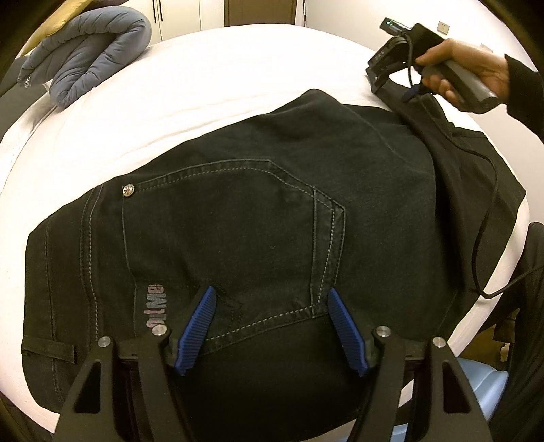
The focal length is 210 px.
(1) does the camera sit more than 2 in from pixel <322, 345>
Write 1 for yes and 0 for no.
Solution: 1
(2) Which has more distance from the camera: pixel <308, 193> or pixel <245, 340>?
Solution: pixel <308, 193>
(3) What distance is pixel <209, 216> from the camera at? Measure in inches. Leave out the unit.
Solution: 5.7
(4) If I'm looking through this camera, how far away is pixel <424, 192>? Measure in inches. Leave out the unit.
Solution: 5.8
